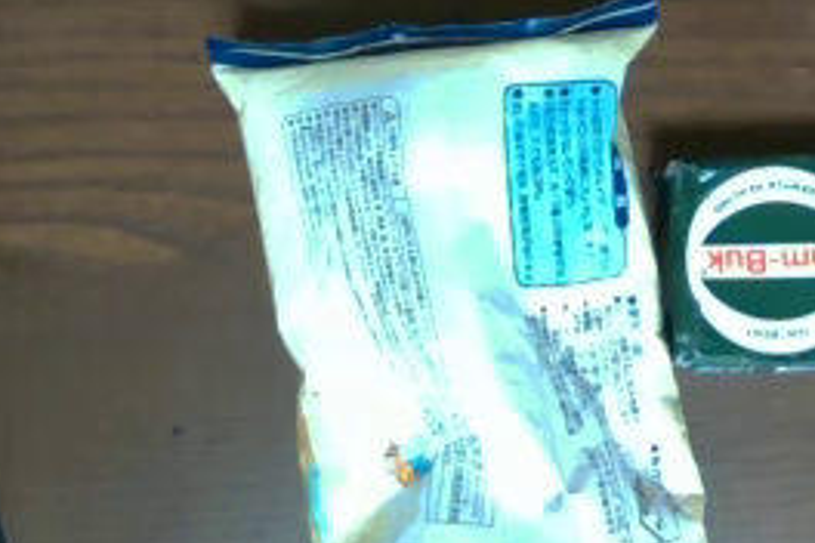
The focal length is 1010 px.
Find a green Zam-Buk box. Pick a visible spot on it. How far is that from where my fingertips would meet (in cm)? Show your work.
Where the fingertips would meet: pixel (467, 535), depth ≈ 9.5 cm
Green Zam-Buk box: pixel (773, 254), depth ≈ 29.8 cm
Ahead = object depth - fingertip depth = 29.8 - 9.5 = 20.3 cm
Right of the fingertips ≈ 8.9 cm
Down from the fingertips ≈ -1.2 cm
Straight-line distance = sqrt(ahead^2 + right^2 + down^2) = sqrt(20.3^2 + 8.9^2 + (-1.2)^2) = 22.2 cm
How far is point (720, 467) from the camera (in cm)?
31.5
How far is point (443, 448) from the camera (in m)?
0.279
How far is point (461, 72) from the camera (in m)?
0.288
